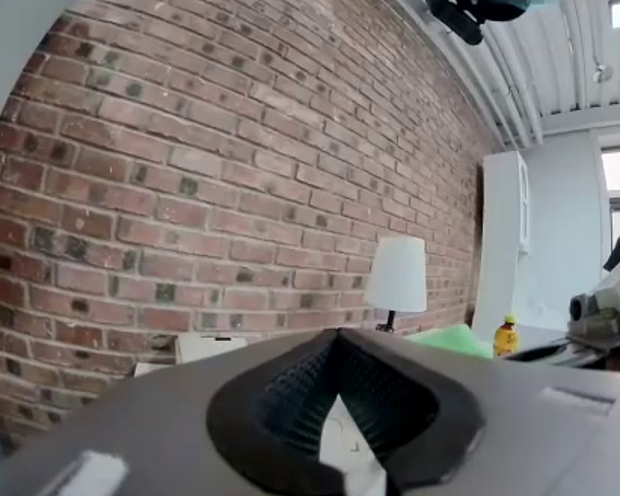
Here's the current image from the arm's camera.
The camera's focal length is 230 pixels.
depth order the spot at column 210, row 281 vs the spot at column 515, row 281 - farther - the spot at column 515, row 281
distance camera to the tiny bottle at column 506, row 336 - 45.4 centimeters
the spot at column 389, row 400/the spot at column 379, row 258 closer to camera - the spot at column 389, row 400
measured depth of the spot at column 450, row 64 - 119.4 centimeters
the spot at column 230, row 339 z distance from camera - 53.6 centimeters
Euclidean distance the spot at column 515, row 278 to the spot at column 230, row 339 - 168.9 centimeters
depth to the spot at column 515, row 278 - 118.3 centimeters
